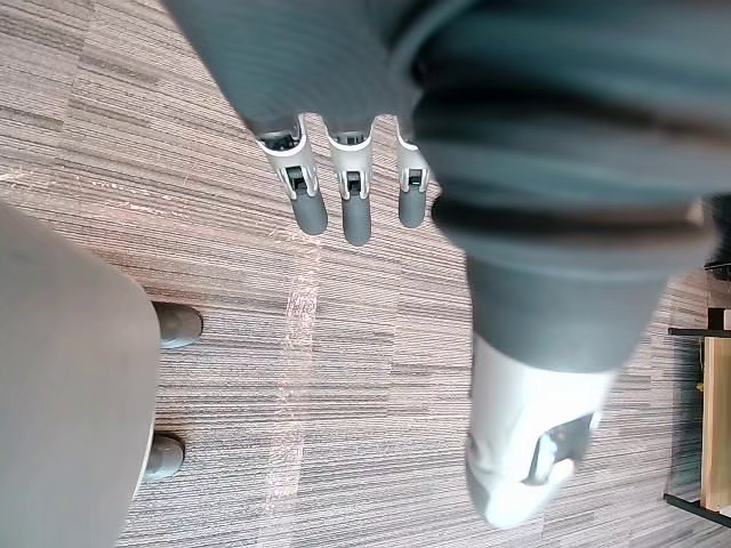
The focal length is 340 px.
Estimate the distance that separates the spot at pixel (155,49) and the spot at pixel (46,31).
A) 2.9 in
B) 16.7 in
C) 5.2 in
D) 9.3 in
C
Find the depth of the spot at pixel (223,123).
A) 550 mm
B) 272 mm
A
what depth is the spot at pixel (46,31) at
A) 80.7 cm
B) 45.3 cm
B
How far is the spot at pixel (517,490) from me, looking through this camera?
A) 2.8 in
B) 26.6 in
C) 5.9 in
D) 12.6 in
A
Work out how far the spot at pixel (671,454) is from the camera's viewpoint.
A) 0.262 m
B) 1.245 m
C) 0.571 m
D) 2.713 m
B
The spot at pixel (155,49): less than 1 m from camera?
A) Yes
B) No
A
